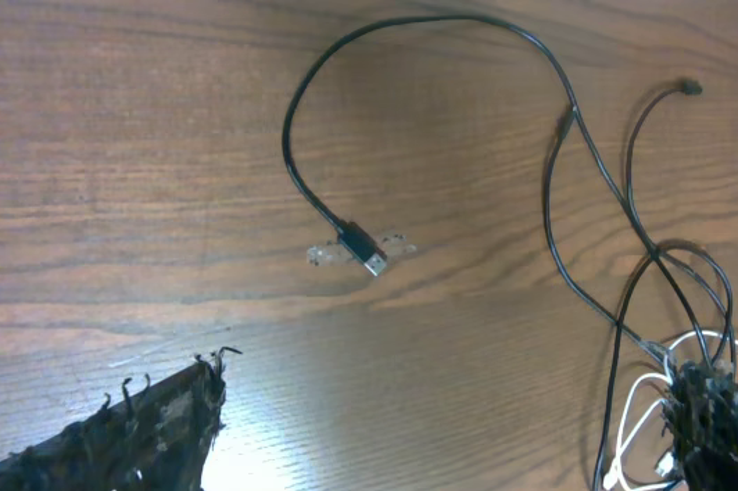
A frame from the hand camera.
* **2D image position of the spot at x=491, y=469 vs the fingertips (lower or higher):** lower
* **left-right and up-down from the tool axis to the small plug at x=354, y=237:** 2.4 in to the left, then 2.4 in down
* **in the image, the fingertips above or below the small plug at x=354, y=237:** below
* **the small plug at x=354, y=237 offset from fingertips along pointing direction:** 9.1 in
